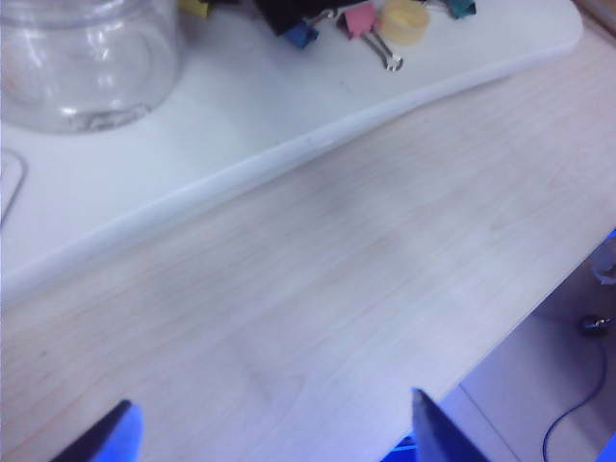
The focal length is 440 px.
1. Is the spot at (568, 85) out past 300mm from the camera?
Yes.
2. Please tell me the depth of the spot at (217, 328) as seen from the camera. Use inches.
9.2in.
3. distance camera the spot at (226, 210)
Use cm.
26.9cm.
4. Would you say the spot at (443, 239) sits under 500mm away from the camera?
Yes.
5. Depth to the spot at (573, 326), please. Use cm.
119.3cm.
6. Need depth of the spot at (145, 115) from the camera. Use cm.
21.7cm.
